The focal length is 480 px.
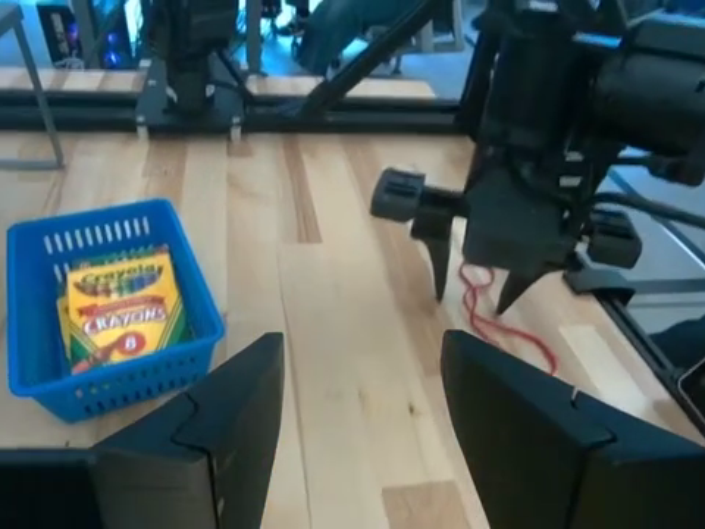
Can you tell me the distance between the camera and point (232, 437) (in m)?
0.064

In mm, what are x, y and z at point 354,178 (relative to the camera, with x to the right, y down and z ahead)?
(2, -96, 533)

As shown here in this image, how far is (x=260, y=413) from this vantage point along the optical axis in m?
0.078

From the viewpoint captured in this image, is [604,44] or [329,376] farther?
[329,376]

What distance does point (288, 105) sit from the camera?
60.4cm

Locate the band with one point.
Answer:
(541, 346)

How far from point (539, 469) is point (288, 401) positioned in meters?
0.262

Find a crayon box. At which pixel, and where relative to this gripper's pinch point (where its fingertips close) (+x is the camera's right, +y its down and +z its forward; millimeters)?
(118, 300), offset (-162, 4, 202)

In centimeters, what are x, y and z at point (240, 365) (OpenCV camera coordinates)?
(-2.0, 1.8, 8.4)

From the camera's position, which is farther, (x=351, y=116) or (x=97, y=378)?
(x=351, y=116)

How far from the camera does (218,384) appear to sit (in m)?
0.075

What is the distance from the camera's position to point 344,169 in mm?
547

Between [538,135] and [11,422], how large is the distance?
1.192 feet

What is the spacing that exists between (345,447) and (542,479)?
0.798 feet

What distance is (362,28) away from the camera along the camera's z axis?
225.4 cm

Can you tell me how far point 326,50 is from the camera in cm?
234.7

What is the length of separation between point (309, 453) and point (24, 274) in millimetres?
222

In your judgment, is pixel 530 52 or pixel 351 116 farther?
pixel 351 116

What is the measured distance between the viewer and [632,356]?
385 millimetres
